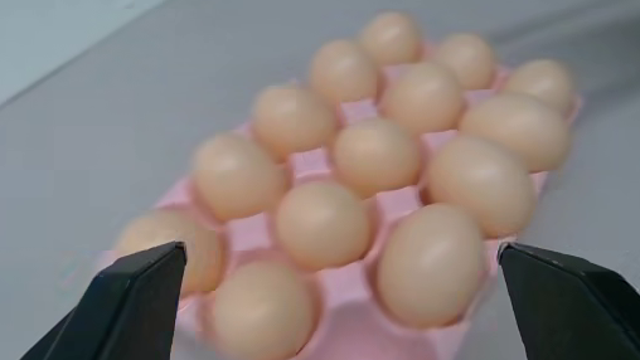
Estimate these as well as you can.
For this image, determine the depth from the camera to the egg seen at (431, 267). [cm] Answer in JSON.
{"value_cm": 17.2}
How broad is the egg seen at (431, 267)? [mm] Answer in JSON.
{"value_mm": 37}
